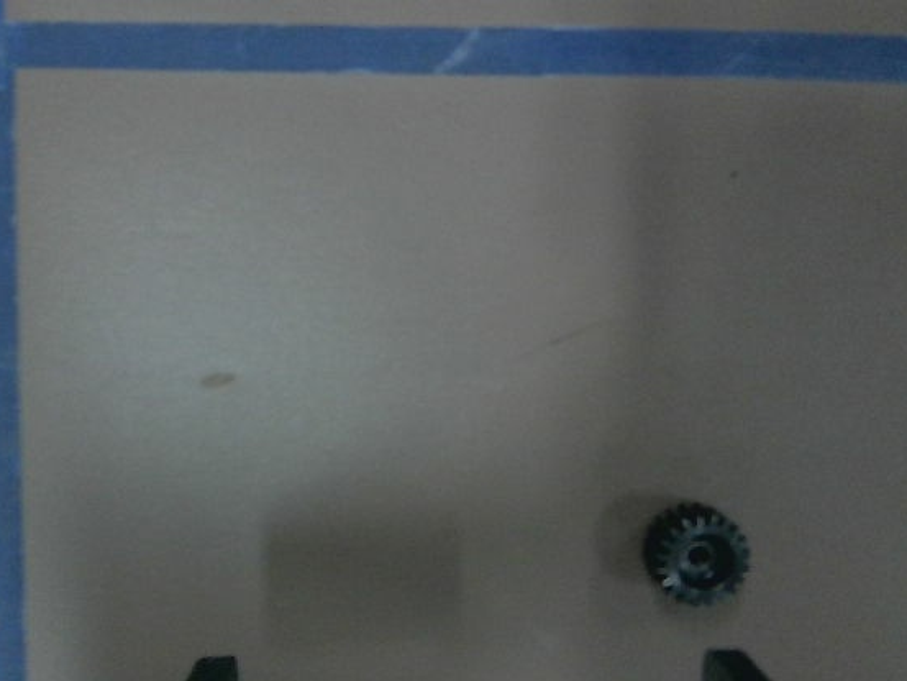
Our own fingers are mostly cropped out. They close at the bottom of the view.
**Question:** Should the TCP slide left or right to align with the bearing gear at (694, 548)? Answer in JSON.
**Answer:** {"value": "right"}

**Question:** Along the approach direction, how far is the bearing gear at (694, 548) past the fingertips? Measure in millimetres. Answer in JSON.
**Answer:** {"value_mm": 21}

